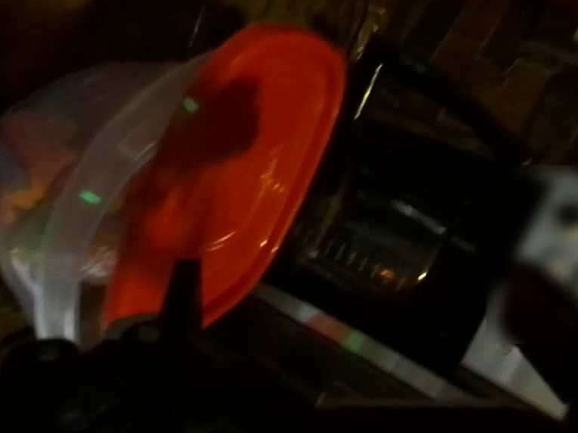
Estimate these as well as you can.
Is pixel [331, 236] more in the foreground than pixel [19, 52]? nope
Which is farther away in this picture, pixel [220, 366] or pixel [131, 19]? pixel [131, 19]
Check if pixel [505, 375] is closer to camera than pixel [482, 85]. yep
